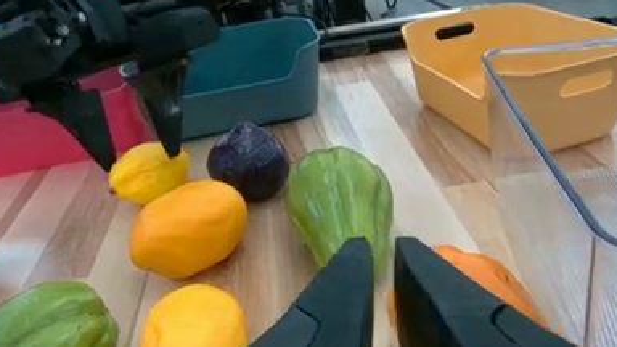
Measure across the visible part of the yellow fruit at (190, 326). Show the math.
Physical span ≈ 4.9 cm
Opposite edges: (143, 326), (245, 326)
Apparent span = 245 - 143 = 102 px
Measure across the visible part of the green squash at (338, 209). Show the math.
Physical span ≈ 6.9 cm
Opposite edges: (287, 207), (393, 213)
Apparent span = √((393 - 287)² + (213 - 207)²) = 106 px
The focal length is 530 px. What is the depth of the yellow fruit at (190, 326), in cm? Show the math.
Depth = focal length · physical span / apparent span = 530 · 4.9 / 102 = 25.5 cm
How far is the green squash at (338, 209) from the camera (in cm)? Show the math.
Depth = focal length · physical span / apparent span = 530 · 6.9 / 106 = 34.5 cm
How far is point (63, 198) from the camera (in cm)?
46.9
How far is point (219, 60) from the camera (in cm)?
63.2
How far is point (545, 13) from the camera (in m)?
0.523
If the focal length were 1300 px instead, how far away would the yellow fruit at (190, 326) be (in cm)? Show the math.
Depth = focal length · physical span / apparent span = 1300 · 4.9 / 102 = 62.5 cm
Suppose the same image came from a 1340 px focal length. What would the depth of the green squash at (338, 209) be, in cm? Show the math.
Depth = focal length · physical span / apparent span = 1340 · 6.9 / 106 = 87.2 cm
